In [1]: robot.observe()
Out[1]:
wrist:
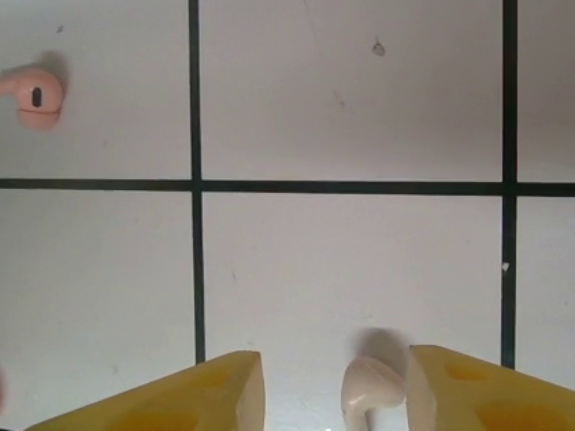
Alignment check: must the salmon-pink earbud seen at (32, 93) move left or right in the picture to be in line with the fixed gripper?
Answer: right
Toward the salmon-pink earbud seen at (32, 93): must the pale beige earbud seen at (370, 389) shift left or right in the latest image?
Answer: left
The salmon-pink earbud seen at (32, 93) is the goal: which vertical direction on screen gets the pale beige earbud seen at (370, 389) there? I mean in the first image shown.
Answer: up
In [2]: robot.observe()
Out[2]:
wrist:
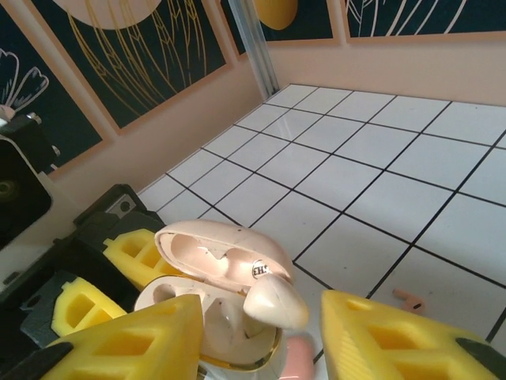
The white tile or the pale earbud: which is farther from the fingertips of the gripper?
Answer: the white tile
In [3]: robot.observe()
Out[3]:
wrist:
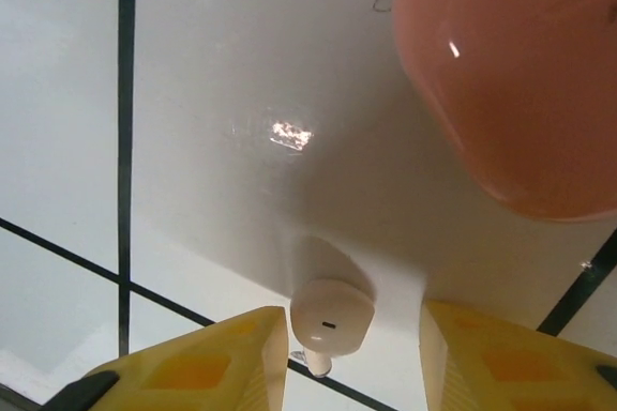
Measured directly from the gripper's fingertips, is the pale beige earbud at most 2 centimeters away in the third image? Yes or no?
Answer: yes
